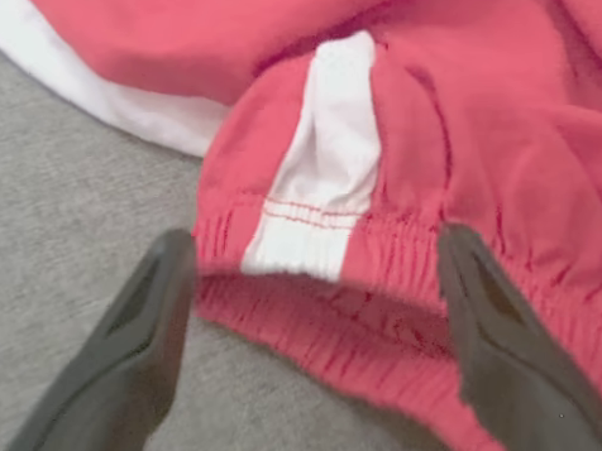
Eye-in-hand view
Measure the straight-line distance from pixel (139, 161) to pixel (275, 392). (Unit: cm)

7.3 centimeters

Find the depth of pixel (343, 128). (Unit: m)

0.137 meters

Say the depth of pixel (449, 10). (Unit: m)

0.166 meters

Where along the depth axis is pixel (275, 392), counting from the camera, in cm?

13.7 centimeters

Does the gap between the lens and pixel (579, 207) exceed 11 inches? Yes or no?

no

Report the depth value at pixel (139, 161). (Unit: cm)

16.7 centimeters

